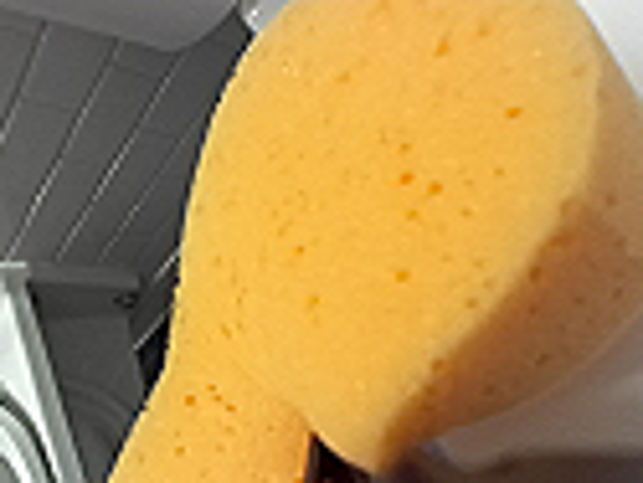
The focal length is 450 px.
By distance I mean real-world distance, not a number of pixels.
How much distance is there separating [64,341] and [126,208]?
0.306 meters

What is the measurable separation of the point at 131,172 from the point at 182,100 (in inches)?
5.69

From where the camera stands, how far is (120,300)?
0.872 metres

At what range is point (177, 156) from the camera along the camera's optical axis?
2.283ft

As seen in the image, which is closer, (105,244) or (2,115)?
(2,115)

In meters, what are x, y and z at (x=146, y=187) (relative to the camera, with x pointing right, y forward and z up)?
(-0.288, 0.712, 0.089)

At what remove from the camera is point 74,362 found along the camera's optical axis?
79.5 centimetres

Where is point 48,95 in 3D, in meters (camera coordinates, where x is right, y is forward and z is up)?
(-0.324, 0.501, 0.175)

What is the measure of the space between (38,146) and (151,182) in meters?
0.188

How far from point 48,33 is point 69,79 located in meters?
0.062

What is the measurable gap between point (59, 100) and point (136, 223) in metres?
0.291

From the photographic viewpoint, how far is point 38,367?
605 millimetres

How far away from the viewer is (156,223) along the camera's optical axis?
2.622 ft

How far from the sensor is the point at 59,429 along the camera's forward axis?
56.9 centimetres

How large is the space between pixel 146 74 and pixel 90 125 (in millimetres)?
103

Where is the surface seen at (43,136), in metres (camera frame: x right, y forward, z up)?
(-0.355, 0.539, 0.136)

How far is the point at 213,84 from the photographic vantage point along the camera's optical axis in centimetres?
62.2

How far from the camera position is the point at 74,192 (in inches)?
25.13

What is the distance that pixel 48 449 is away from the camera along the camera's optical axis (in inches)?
21.76

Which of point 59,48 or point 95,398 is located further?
point 95,398
